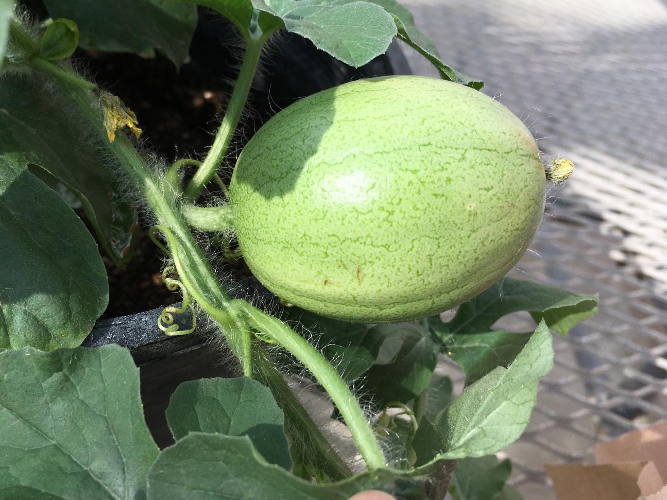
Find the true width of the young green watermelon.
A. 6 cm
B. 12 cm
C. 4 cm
A
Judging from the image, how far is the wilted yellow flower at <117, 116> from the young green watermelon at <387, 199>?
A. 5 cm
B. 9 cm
B
